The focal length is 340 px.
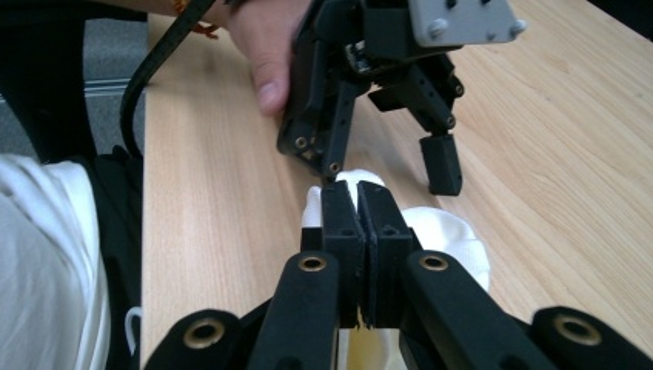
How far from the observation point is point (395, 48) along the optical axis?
15.0 cm

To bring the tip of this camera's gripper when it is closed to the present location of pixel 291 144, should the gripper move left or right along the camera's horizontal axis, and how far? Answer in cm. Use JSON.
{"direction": "left", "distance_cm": 2.6}

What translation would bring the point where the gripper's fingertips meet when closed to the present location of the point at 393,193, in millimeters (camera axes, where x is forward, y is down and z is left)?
(120, -1, -38)

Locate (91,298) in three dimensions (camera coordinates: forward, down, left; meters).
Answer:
(0.198, 0.068, 0.139)

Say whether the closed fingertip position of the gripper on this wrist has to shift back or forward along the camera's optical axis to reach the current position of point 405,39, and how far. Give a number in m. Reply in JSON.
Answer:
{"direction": "forward", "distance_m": 0.032}

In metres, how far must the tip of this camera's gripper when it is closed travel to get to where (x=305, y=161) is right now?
0.07

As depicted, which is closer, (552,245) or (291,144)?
(291,144)

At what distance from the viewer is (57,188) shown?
237mm

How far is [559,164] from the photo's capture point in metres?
0.27

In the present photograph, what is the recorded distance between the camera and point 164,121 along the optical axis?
0.25m

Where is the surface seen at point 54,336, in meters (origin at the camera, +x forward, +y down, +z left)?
(0.169, 0.077, 0.138)

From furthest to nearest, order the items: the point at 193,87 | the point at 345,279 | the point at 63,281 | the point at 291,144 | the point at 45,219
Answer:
the point at 193,87, the point at 45,219, the point at 63,281, the point at 291,144, the point at 345,279

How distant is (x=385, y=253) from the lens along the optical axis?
0.07 m

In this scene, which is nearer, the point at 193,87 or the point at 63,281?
the point at 63,281

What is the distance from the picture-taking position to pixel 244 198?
0.706ft

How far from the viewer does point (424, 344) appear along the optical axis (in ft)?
0.22

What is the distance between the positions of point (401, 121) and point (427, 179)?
2.46 inches

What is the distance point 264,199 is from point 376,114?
12.5 centimetres

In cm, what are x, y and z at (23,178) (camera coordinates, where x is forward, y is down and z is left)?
(23.2, -0.5, 21.1)

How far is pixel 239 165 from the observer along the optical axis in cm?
23.2

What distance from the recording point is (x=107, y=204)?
0.24 m

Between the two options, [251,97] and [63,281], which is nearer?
[63,281]

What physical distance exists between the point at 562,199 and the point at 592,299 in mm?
77

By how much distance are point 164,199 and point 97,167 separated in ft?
0.36

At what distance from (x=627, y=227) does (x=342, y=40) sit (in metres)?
0.24

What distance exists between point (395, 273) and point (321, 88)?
4.50 inches

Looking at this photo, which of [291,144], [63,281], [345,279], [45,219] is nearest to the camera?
[345,279]
